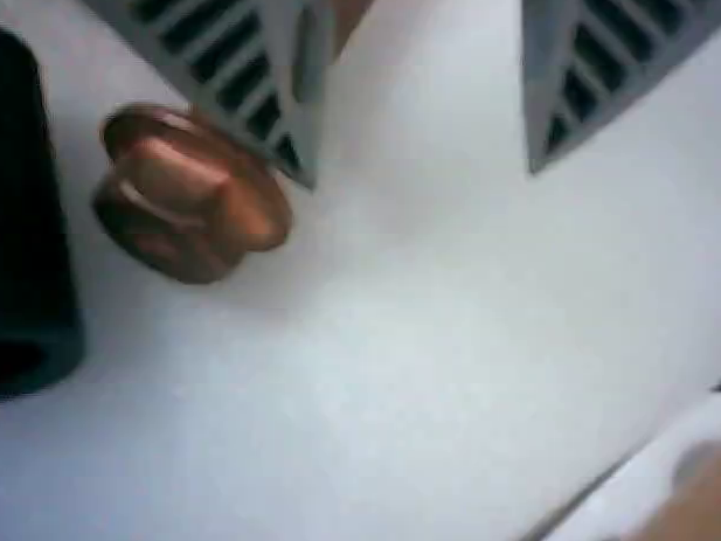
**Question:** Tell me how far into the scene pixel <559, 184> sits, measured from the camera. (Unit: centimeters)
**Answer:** 14.1 centimeters from the camera.

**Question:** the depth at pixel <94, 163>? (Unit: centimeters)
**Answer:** The depth is 14.6 centimeters.

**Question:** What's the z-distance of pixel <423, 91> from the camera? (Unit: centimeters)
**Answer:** Depth: 13.4 centimeters.

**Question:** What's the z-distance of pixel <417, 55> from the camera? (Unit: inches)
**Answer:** Close to 5.2 inches.

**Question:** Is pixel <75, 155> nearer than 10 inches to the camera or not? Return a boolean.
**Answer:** True

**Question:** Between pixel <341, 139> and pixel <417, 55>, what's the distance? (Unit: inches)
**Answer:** The distance is about 1.1 inches.

